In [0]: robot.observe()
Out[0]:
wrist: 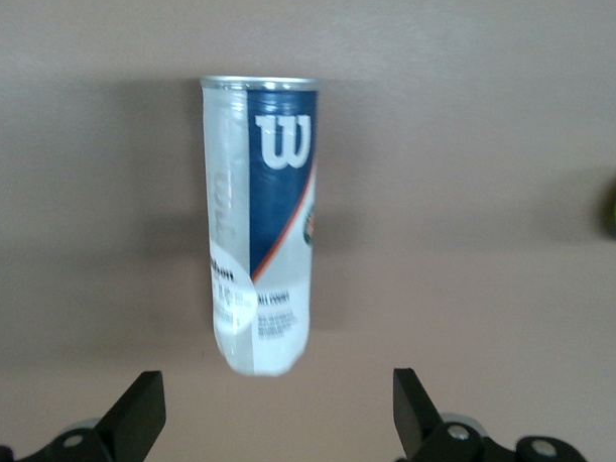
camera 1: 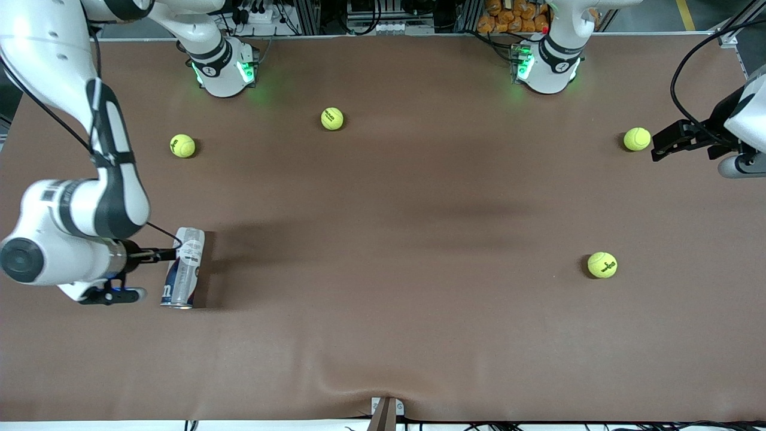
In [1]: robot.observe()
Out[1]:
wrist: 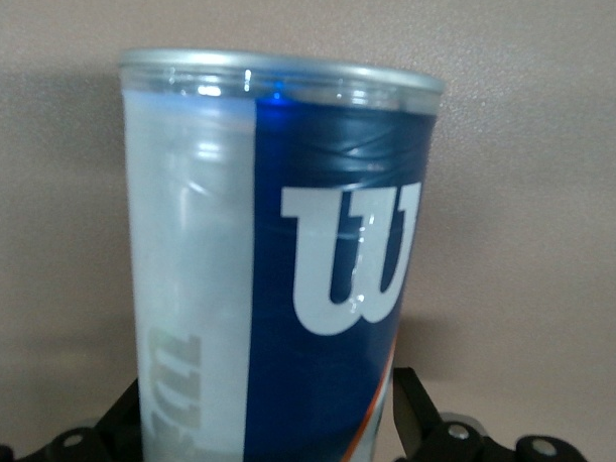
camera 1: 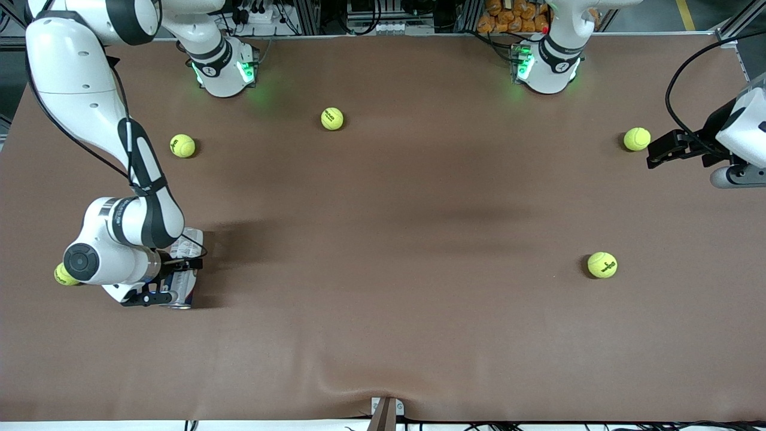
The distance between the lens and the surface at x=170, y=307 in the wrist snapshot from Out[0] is 335 millimetres.
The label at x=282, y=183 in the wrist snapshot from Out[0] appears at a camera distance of 230 millimetres.
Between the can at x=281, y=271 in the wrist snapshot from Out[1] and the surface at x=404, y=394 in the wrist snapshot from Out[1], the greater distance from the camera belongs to the surface at x=404, y=394 in the wrist snapshot from Out[1].
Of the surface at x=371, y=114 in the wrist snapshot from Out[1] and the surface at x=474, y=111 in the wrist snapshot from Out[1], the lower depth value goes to the surface at x=371, y=114 in the wrist snapshot from Out[1].
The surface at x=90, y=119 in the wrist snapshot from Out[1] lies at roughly 127 millimetres from the camera.
